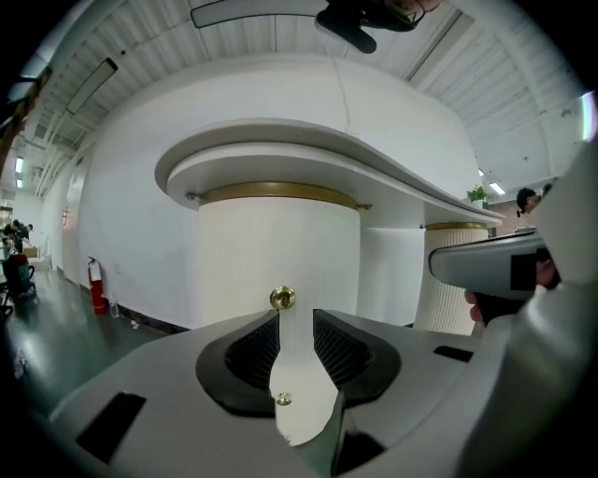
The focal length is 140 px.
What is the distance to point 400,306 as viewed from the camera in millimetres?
771

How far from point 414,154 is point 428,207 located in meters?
1.00

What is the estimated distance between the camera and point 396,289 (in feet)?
2.52

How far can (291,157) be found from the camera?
0.12 metres

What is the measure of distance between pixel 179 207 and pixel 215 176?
805 mm

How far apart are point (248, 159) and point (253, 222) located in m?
0.06

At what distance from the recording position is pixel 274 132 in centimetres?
10.6

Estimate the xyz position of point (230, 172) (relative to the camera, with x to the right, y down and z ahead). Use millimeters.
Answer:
(-77, -77, 141)

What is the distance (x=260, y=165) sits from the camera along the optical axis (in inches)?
5.25

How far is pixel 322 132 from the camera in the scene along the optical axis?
0.11m

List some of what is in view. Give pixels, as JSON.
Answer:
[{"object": "knob", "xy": [281, 300]}]

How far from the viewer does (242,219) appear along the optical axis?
0.14 m

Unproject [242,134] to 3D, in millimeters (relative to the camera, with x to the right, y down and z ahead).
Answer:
(-51, -97, 106)

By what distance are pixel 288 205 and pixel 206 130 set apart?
111 millimetres

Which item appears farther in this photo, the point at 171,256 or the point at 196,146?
the point at 171,256

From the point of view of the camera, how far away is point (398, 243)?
769 millimetres

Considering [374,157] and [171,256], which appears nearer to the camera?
[374,157]

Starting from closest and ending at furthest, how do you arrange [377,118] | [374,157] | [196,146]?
[196,146] → [374,157] → [377,118]
